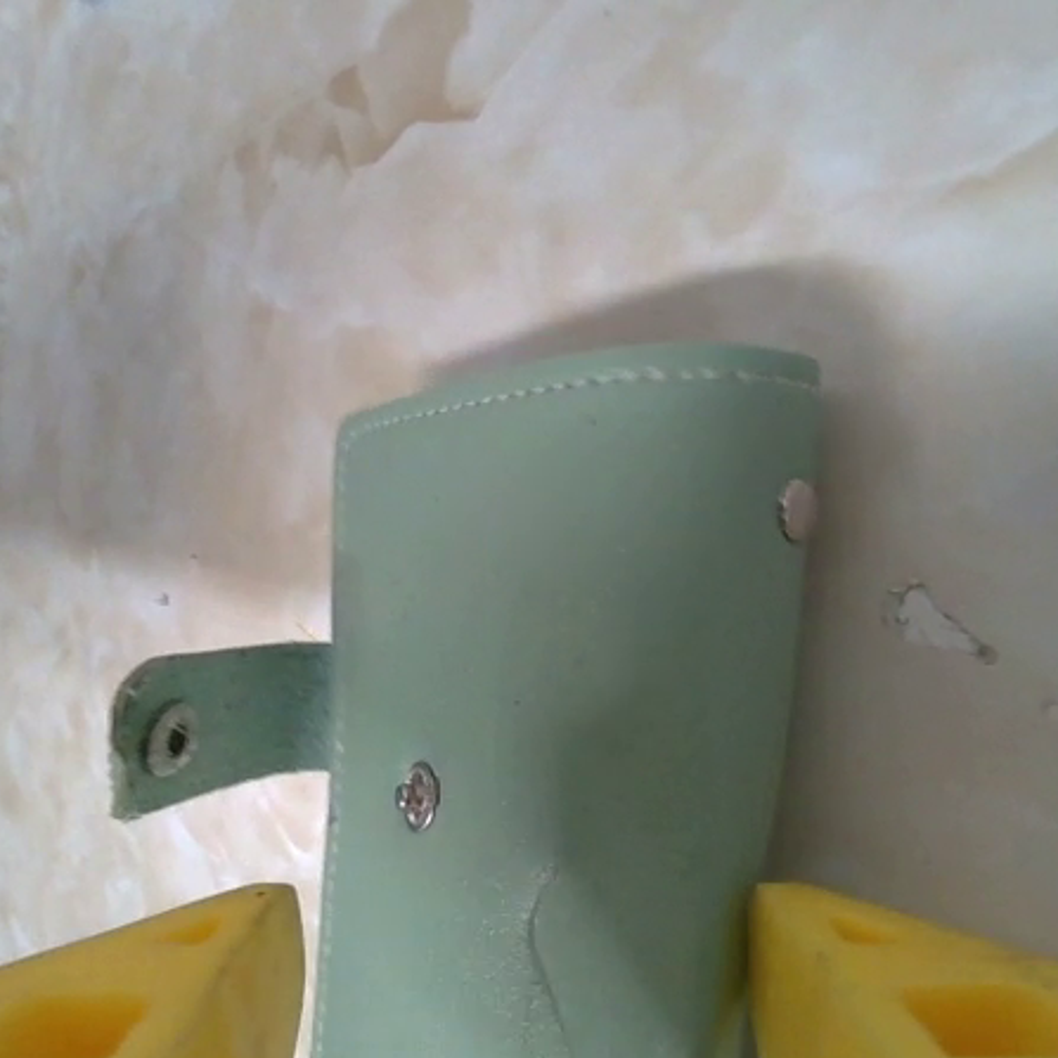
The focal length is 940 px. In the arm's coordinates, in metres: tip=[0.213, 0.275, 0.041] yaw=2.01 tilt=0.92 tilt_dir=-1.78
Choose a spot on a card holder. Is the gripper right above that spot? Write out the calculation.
Card holder: at (569, 713)
Where the gripper would land: (567, 916)
Offset right in the picture ≈ 0.000 m
Offset up in the picture ≈ 0.021 m
Picture right, in the arm's axes = (cos(yaw), sin(yaw)) = (cos(2.01), sin(2.01)) = (-0.425, 0.905)
Picture up, in the arm's axes = (-sin(yaw), cos(yaw)) = (-0.905, -0.425)
Move = offset right × picture right + offset up × picture up = 0.000 × (-0.425, 0.905) + 0.021 × (-0.905, -0.425) = (-0.019, -0.009) m
New position = tip + move = (0.213, 0.275) + (-0.019, -0.009) = (0.194, 0.266) m
Distance to move = √((-0.019)² + (-0.009)²) = 0.021 m
Lined up (within 0.02 m)? 0.021 ≥ 0.02, so no
